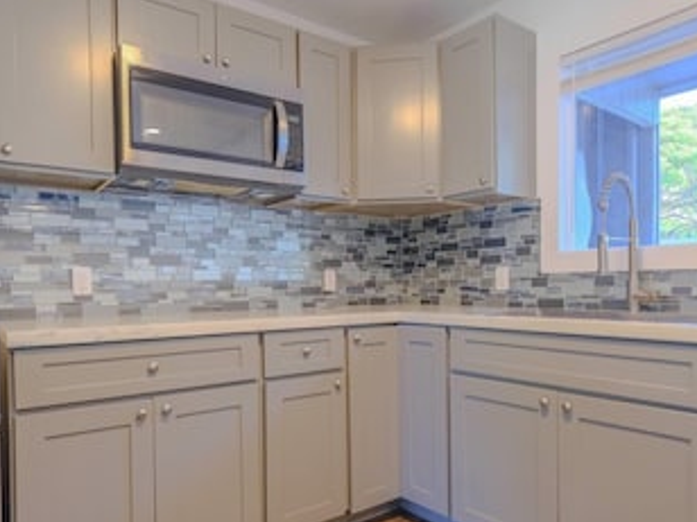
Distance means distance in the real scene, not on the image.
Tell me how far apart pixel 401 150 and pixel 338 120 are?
1.09 ft

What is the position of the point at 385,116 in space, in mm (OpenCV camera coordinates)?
(184, -686, 2763)

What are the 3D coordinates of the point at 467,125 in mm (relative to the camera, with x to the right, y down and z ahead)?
(547, -609, 2609)

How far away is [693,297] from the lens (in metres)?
2.06

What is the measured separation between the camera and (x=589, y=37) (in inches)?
96.2

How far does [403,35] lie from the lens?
3177 mm

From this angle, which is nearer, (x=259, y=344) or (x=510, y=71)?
(x=259, y=344)

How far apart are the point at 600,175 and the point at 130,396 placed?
213cm

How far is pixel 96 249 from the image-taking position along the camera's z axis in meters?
2.26

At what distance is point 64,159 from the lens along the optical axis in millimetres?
1964

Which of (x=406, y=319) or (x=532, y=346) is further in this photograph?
(x=406, y=319)

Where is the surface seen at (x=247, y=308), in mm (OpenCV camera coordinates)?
(-477, 237, 2674)

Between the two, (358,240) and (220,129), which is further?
(358,240)

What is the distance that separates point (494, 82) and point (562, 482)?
5.49 feet

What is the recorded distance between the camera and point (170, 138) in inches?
82.9

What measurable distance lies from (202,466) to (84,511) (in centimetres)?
38

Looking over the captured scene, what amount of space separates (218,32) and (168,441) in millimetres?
1589

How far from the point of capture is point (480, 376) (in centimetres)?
207

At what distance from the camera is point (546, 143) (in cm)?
261

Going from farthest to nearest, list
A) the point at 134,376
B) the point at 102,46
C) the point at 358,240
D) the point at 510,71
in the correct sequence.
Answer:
1. the point at 358,240
2. the point at 510,71
3. the point at 102,46
4. the point at 134,376

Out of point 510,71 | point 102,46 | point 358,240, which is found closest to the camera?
point 102,46

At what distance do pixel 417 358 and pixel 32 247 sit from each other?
61.4 inches

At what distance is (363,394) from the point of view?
2.31 m
